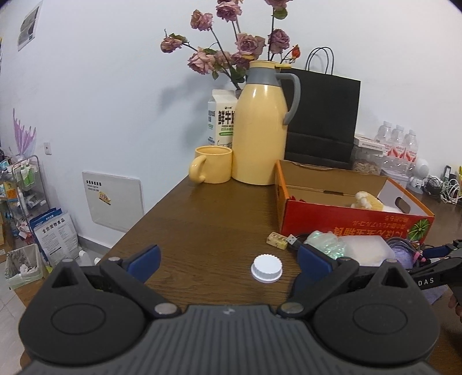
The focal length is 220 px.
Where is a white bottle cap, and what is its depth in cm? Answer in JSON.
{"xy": [267, 268], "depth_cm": 25.4}
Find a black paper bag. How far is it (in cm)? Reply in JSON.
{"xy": [323, 115], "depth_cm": 57.3}
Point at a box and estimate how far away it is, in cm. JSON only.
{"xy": [346, 213], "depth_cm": 30.2}
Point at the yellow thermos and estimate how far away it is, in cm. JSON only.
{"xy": [260, 129], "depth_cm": 48.6}
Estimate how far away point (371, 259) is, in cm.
23.5
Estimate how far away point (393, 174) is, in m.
0.559
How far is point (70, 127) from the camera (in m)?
0.914
